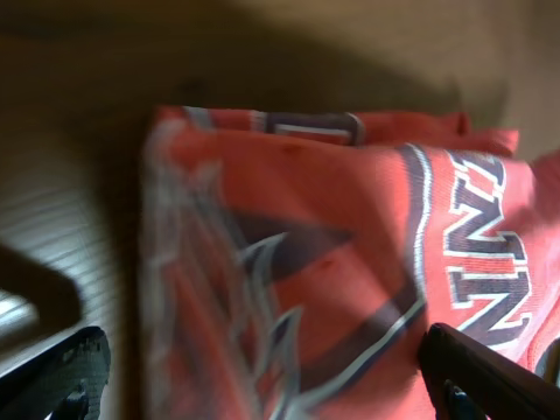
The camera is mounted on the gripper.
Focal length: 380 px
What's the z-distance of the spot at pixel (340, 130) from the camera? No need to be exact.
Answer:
5in
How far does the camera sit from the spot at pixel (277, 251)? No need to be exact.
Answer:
3in
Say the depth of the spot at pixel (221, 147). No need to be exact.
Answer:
3in
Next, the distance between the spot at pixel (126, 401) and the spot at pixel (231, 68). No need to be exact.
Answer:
4in
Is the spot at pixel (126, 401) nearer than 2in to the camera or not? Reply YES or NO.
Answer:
NO
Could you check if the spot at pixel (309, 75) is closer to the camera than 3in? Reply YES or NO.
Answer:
NO
